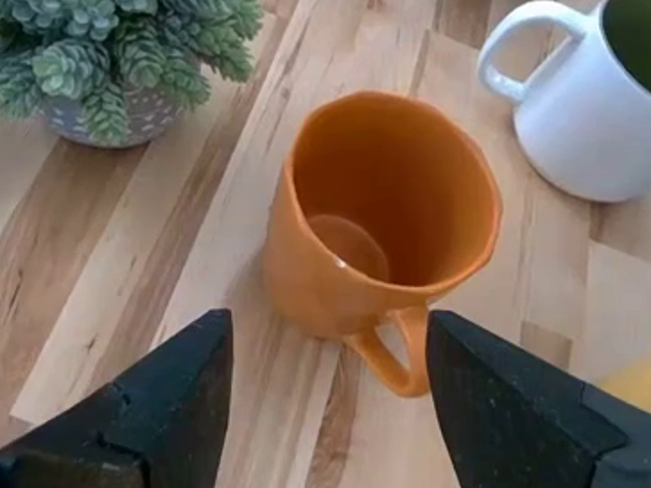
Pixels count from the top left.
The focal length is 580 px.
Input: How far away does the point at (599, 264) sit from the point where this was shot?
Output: It's 0.361 meters away.
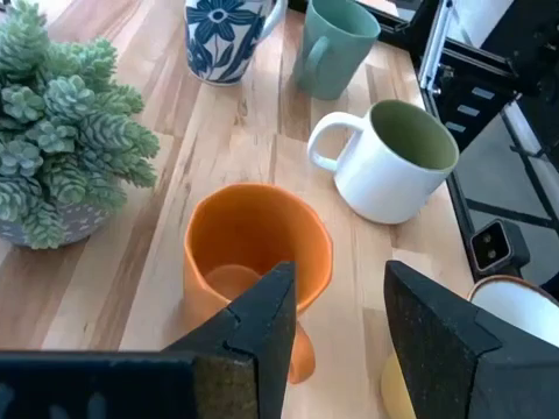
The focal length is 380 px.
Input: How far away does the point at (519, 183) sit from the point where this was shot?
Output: It's 2.187 meters away.
